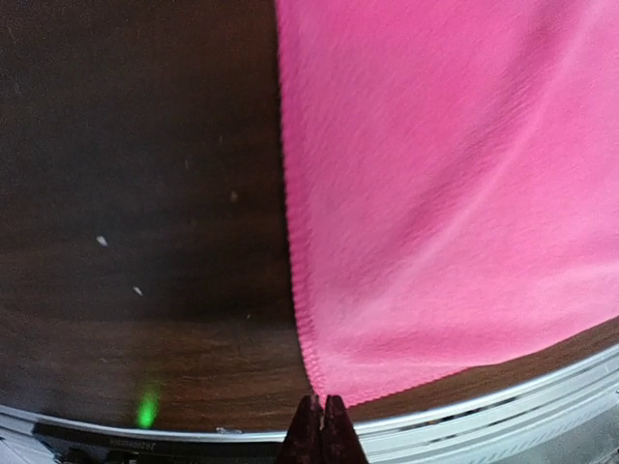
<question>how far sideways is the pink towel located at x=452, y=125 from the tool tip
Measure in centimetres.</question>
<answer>3.9 right</answer>
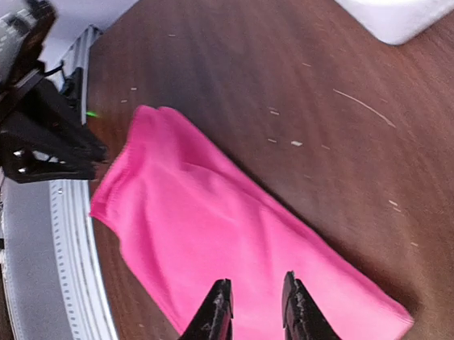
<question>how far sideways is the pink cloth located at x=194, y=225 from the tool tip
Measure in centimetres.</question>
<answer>5.3 left</answer>
